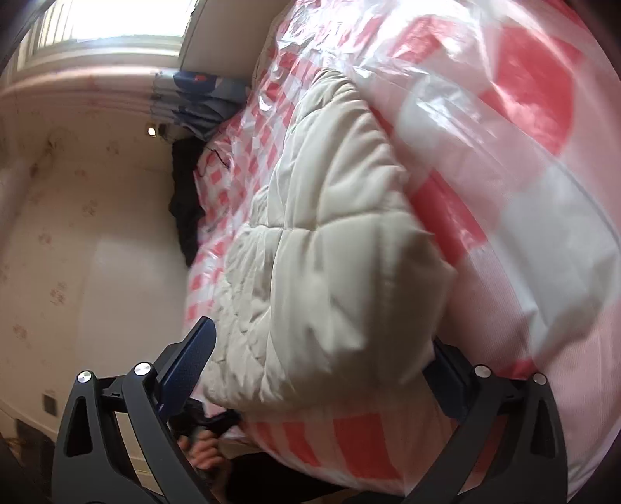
Q1. Is there a dark cloth in this image?
A1. Yes

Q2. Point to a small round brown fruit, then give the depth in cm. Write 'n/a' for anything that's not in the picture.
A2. n/a

